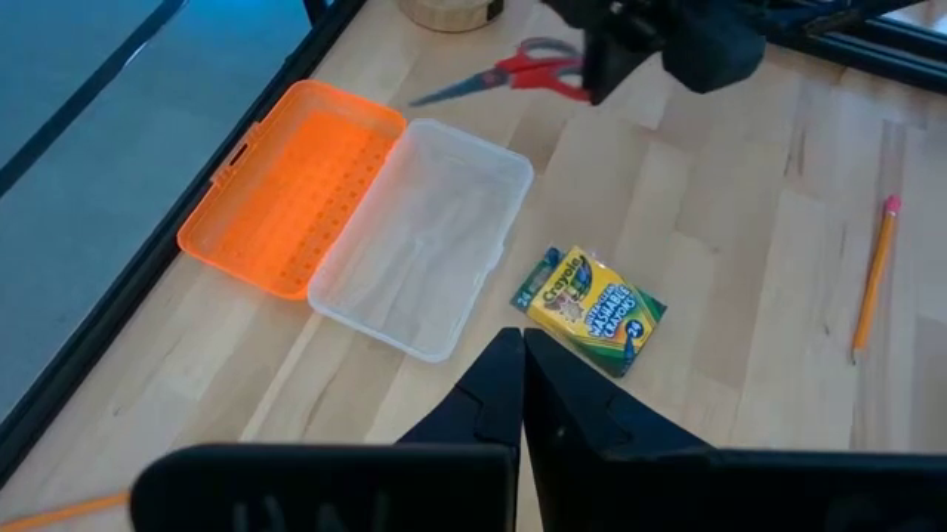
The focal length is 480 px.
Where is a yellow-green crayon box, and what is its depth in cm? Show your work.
Pixel: (577, 297)
Edges: (534, 271), (644, 344)
Apparent size = sqrt((644 - 534)**2 + (344 - 271)**2) = 132 px
Actual size ~ 11.7 cm
Distance = focal length * actual size / apparent size = 480 * 11.7 / 132 = 42.5 cm
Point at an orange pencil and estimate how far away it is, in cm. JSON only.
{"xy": [892, 204], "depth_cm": 49.3}
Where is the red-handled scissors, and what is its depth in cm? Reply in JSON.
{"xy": [548, 59], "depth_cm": 39.8}
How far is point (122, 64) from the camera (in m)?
1.657
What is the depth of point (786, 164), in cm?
51.2
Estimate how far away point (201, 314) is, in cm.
42.9
